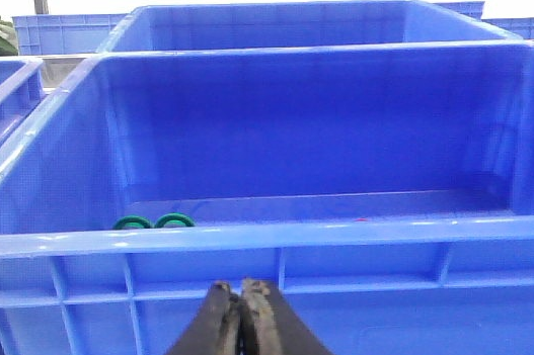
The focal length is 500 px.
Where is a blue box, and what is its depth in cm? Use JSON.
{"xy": [167, 27], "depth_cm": 75.1}
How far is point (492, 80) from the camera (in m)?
0.489
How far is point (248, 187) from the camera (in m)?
0.533
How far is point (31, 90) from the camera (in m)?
0.424
